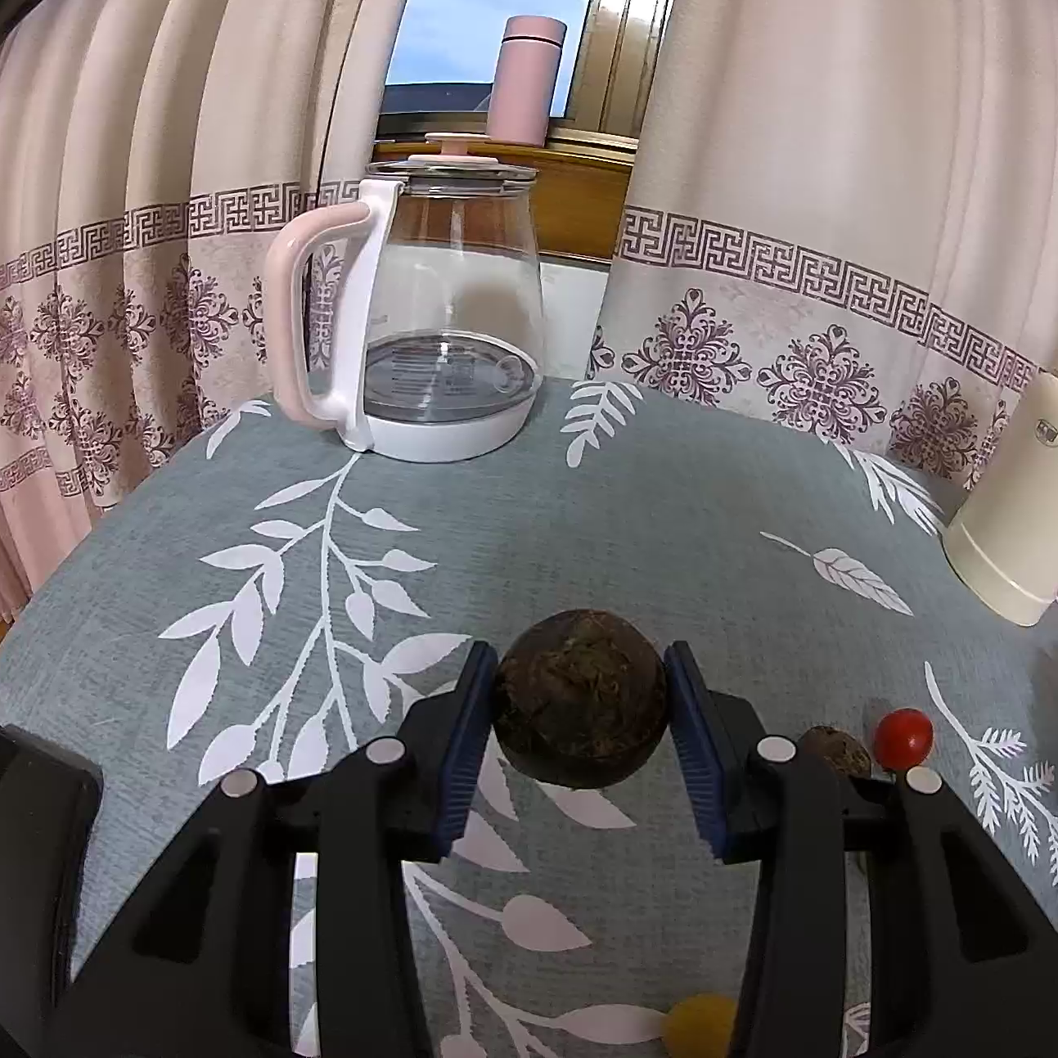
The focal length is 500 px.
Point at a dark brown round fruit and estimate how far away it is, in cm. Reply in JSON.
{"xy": [579, 686], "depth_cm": 10.1}
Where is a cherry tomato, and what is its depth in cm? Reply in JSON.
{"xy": [902, 742], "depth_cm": 17.2}
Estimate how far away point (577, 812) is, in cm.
15.6
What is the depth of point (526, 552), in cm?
25.6
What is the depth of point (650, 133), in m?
0.317
